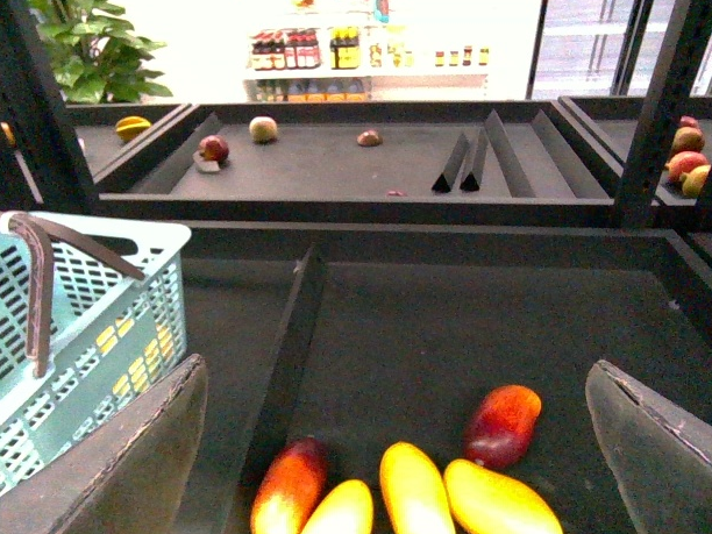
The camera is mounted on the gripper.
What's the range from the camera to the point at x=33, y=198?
83 centimetres

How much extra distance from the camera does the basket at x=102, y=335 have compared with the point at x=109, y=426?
38 centimetres

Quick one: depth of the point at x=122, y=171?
110 centimetres

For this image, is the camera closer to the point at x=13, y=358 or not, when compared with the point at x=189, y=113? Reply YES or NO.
YES

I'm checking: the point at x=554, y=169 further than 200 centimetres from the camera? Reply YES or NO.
NO

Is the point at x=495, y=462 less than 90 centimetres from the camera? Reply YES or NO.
YES

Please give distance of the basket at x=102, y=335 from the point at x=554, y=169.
113 centimetres

